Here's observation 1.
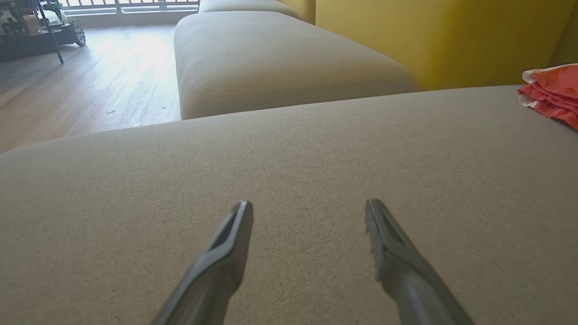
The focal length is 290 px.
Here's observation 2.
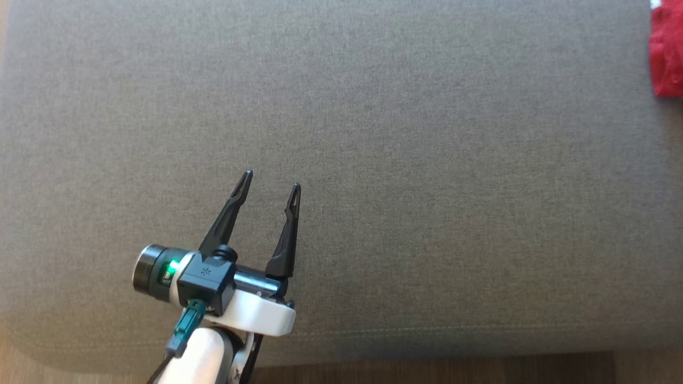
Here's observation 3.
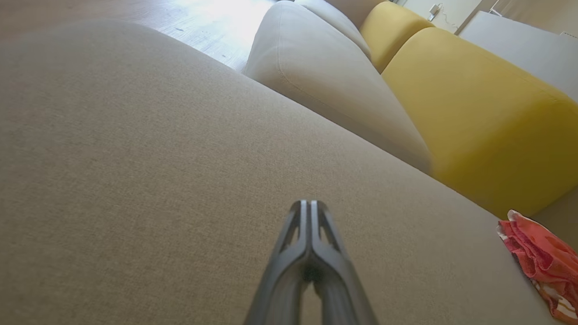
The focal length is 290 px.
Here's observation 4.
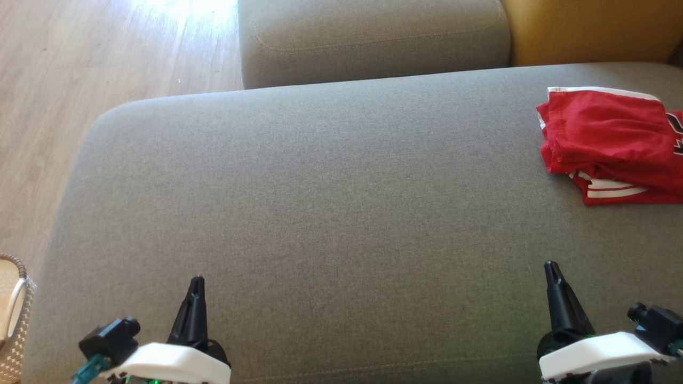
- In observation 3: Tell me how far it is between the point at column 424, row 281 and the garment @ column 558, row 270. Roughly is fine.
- 300 millimetres
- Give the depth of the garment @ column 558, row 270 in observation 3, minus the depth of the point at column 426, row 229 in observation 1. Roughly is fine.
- 199 millimetres
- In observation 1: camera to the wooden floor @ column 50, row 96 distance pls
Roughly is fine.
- 1497 millimetres
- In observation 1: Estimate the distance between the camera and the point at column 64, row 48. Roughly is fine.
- 2371 millimetres
